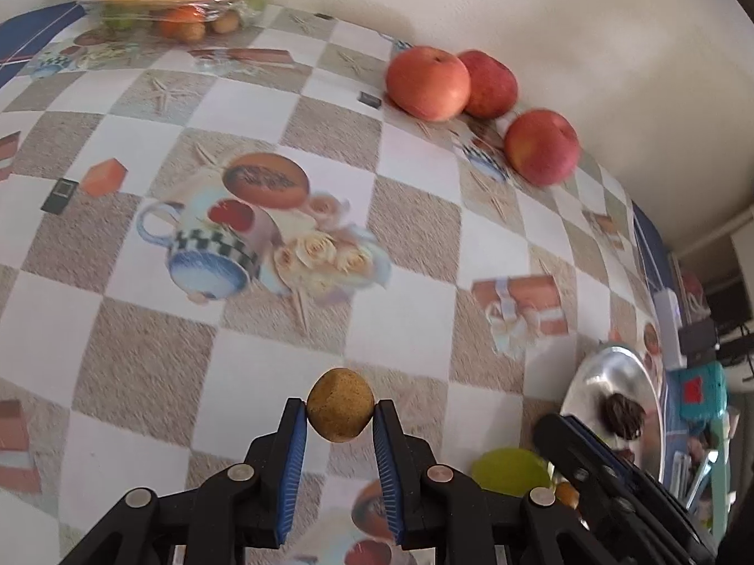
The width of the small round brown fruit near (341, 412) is 2.3 centimetres.
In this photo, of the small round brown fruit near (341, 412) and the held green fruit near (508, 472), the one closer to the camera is the small round brown fruit.
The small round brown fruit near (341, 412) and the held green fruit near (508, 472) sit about 11.7 centimetres from each other.
